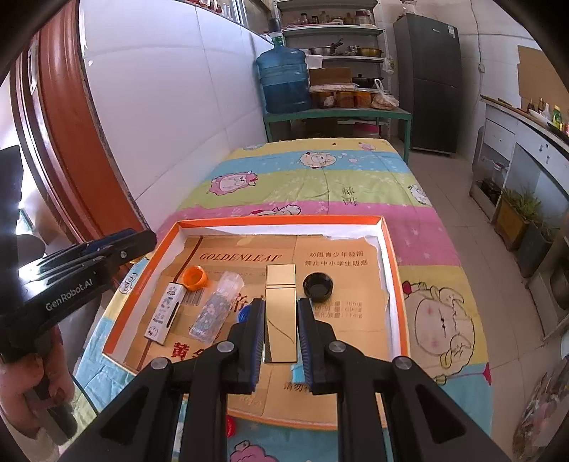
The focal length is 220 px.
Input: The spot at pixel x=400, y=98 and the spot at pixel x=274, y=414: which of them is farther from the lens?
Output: The spot at pixel x=400, y=98.
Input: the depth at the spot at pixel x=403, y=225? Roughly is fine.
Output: 28 cm.
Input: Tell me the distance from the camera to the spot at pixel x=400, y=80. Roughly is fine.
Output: 141 cm.
